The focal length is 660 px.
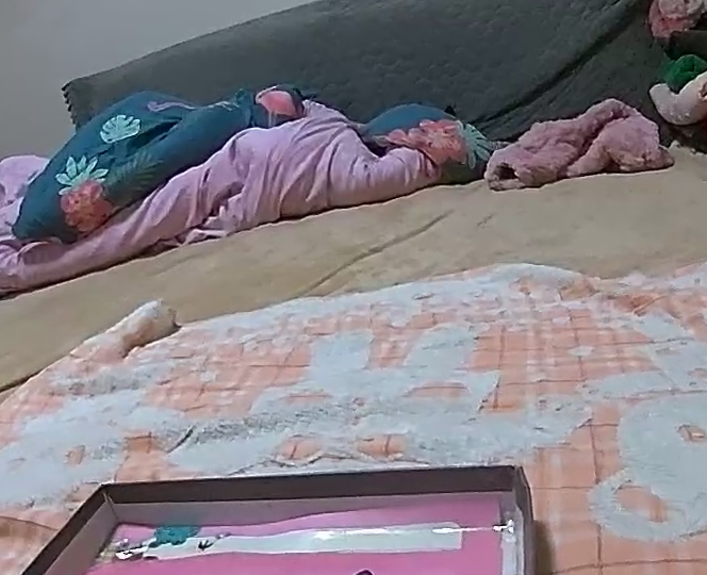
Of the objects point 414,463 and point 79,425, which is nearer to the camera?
point 414,463

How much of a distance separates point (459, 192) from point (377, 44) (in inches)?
32.01

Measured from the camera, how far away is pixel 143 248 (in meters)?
1.615

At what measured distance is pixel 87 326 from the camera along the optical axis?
1121mm

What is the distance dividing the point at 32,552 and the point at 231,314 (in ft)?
1.815

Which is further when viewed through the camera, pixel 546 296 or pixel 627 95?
pixel 627 95

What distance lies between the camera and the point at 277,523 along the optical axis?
418mm

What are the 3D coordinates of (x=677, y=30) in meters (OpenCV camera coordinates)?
(0.943, -0.794, 1.650)

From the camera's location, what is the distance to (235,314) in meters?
0.944

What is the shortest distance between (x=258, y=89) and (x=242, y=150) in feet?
2.172

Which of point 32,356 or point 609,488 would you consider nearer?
point 609,488

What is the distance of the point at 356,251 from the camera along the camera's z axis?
1.132 meters

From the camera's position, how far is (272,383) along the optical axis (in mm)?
657

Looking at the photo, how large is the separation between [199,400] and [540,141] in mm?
1121

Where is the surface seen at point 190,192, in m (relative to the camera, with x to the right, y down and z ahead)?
(-0.403, -0.248, 1.602)

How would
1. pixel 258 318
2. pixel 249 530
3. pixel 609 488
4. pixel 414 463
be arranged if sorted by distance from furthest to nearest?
1. pixel 258 318
2. pixel 414 463
3. pixel 249 530
4. pixel 609 488

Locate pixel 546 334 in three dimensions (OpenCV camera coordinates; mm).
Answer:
(198, 43, 651)

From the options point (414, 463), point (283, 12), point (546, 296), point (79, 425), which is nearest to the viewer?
point (414, 463)

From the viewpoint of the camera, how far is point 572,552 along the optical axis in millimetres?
336

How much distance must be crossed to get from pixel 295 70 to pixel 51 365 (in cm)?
153.1

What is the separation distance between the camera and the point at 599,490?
38.7 cm

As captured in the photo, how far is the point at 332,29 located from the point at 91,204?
1033mm

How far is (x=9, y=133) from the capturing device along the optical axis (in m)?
2.682
